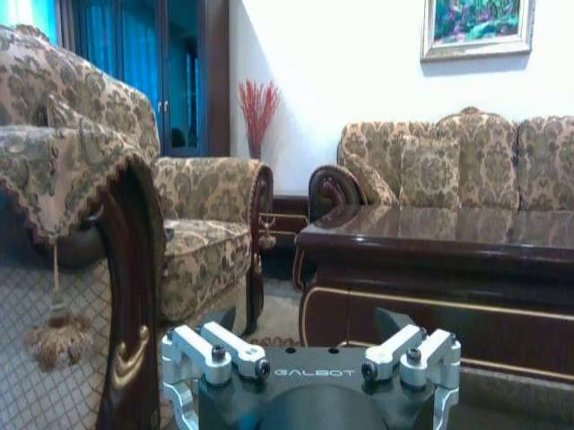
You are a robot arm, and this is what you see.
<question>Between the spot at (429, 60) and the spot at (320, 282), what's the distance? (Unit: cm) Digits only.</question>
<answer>233</answer>
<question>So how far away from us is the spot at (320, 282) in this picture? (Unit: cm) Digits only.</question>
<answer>69</answer>
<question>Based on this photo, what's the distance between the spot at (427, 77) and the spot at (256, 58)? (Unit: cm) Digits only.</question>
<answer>157</answer>
